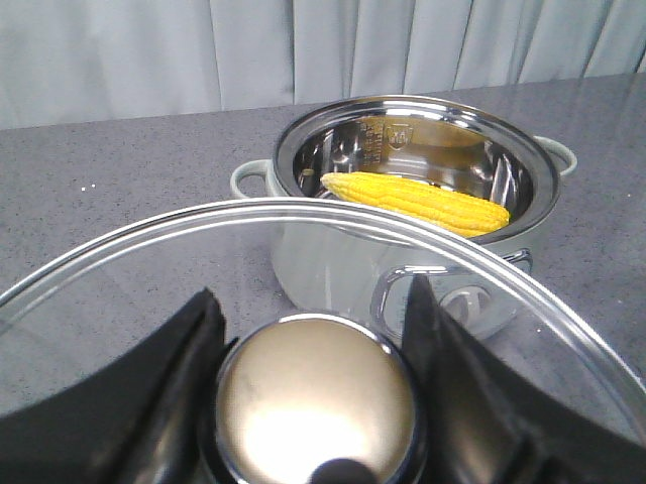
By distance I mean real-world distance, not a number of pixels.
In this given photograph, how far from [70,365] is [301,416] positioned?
1.231ft

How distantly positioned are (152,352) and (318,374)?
0.03 m

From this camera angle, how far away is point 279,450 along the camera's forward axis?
3.36 inches

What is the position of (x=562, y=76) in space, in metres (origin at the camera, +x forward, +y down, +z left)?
(0.911, -0.262, -0.436)

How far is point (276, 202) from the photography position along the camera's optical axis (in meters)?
0.20

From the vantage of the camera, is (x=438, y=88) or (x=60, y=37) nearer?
(x=60, y=37)

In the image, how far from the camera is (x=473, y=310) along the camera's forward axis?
31.9cm

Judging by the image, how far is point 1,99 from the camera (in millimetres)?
681

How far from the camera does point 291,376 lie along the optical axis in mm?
96

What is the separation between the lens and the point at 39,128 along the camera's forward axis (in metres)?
0.71

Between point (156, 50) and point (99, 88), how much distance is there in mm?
99

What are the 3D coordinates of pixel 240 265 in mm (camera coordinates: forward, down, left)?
(493, 46, 83)

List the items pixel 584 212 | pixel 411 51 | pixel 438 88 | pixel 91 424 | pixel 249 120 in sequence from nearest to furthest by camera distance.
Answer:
pixel 91 424
pixel 584 212
pixel 249 120
pixel 411 51
pixel 438 88

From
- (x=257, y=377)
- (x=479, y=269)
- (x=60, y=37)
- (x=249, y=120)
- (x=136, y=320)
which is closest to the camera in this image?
(x=257, y=377)

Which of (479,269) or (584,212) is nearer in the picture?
(479,269)

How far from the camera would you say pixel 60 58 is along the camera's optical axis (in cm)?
66.8

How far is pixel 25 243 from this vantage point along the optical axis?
52.1 centimetres

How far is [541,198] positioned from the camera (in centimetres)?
37.6

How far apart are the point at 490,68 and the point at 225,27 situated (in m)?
0.46

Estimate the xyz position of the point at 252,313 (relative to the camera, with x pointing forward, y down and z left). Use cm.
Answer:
(44.5, 8.4, 6.4)

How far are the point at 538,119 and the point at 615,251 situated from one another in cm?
31.3

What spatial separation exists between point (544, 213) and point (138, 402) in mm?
341
